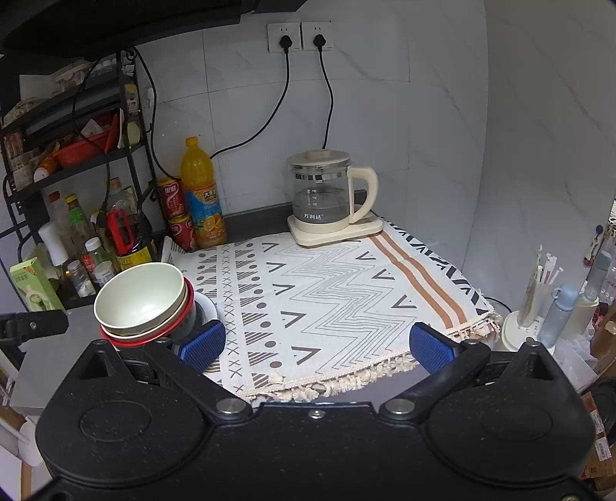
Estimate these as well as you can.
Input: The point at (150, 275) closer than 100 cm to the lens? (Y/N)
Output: Y
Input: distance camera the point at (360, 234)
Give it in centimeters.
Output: 69.4
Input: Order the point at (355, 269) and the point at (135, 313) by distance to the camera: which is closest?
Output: point at (135, 313)
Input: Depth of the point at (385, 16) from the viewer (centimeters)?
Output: 60.2
